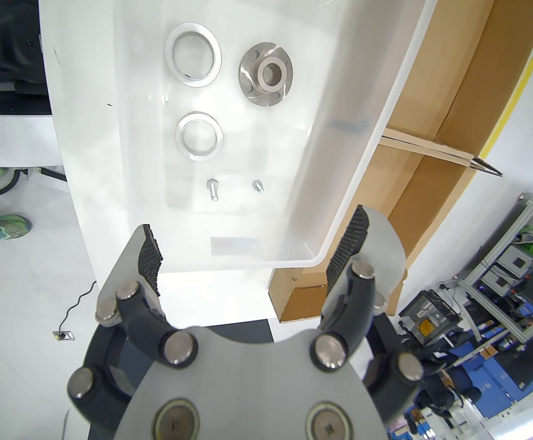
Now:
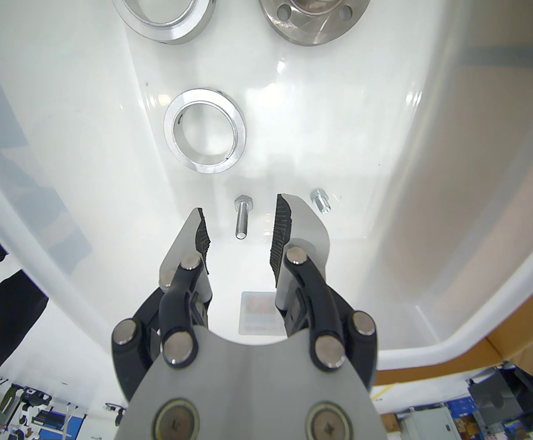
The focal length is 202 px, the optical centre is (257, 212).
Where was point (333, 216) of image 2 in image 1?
[264, 198]
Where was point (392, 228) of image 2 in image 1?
[296, 207]
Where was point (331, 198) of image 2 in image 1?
[264, 186]
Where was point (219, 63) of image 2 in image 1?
[213, 102]
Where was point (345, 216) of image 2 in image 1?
[271, 199]
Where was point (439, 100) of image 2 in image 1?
[317, 142]
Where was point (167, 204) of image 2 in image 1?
[157, 179]
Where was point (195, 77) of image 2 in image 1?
[199, 106]
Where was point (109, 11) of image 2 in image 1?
[155, 57]
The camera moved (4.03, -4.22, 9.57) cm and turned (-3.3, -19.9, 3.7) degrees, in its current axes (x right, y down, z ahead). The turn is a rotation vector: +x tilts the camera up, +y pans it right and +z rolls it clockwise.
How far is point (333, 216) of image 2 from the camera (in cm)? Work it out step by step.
In image 1: (264, 198)
Lens distortion: small
Corrected for the turn = (264, 198) rotated by (3.3, 19.9, -3.7) degrees = (337, 182)
Shift in y = 182 - 216 = -34 px
Pixels from centre = 182 - 212 = -30 px
Depth = (focal length * move down - pixels from centre * move ahead) / shift = (202 * (-4.22) - (-30) * 9.57) / (-34) = (-852.44 - (-287.1)) / (-34) = -565.34 / (-34) = 16.6 cm
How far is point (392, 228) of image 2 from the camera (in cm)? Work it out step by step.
In image 1: (296, 207)
Lens distortion: small
Corrected for the turn = (296, 207) rotated by (3.3, 19.9, -3.7) degrees = (377, 188)
Shift in y = 188 - 228 = -40 px
Pixels from centre = 188 - 212 = -24 px
Depth = (focal length * move down - pixels from centre * move ahead) / shift = (202 * (-4.22) - (-24) * 9.57) / (-40) = (-852.44 - (-229.68)) / (-40) = -622.76 / (-40) = 15.6 cm
